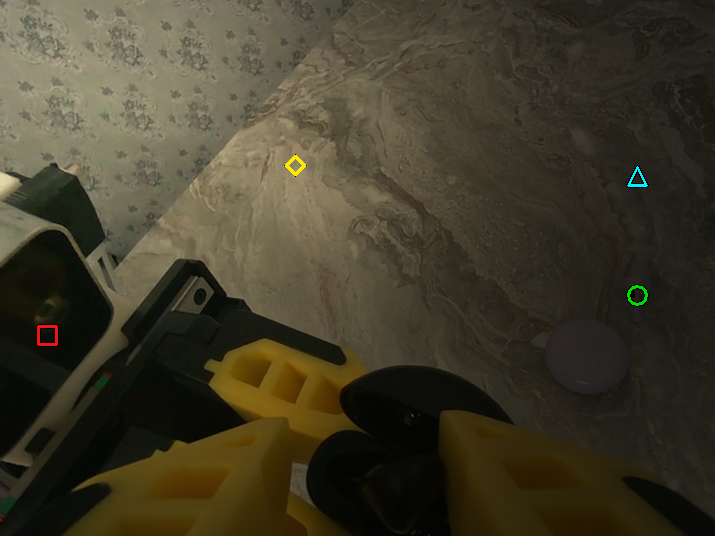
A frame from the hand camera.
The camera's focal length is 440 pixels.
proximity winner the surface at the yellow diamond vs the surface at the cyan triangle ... surface at the cyan triangle
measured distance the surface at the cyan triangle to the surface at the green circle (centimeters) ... 10.3
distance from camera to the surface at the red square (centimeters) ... 10.3
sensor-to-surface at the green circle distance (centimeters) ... 28.6
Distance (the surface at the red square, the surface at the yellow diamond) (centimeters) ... 45.9
